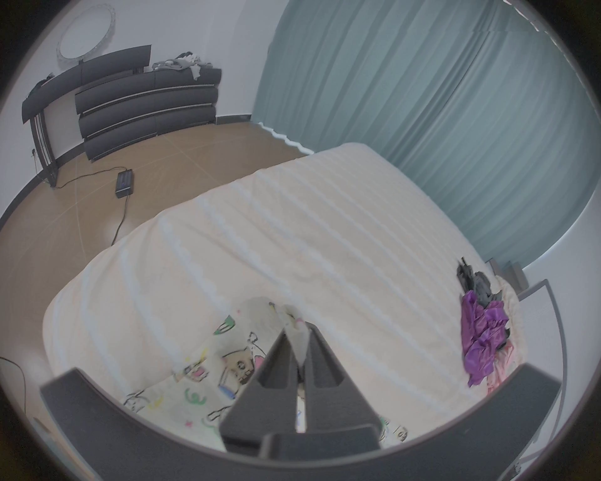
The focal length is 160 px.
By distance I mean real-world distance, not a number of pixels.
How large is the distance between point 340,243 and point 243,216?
18.5 centimetres

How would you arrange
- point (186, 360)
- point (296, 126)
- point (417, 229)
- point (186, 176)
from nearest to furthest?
point (186, 360) → point (417, 229) → point (186, 176) → point (296, 126)

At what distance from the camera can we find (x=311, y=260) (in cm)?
26.1

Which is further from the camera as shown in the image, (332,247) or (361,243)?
(361,243)

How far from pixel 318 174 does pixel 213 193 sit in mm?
289

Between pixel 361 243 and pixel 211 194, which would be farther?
pixel 361 243

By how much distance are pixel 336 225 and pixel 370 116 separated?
1.292 m

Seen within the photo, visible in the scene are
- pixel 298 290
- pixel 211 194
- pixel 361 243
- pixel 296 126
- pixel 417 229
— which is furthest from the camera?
pixel 296 126

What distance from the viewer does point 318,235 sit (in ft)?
0.976

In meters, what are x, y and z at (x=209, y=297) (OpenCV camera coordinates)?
(-0.109, 0.069, 0.175)

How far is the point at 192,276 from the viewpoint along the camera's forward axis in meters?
0.180

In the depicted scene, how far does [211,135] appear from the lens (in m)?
1.169

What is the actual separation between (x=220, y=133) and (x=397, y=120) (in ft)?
4.943

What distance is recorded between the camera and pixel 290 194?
13.38 inches

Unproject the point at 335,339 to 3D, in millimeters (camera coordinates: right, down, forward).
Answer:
(49, 135, 198)

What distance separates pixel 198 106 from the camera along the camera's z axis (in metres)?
1.037

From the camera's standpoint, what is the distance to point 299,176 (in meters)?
0.399

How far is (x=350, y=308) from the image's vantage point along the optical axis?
0.233 m

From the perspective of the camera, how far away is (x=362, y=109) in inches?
41.01

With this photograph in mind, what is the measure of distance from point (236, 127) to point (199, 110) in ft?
1.395

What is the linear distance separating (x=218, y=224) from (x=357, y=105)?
146.9 centimetres

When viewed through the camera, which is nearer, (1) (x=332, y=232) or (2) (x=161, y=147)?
(1) (x=332, y=232)

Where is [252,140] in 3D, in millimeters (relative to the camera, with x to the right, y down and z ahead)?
(-434, -927, 1333)
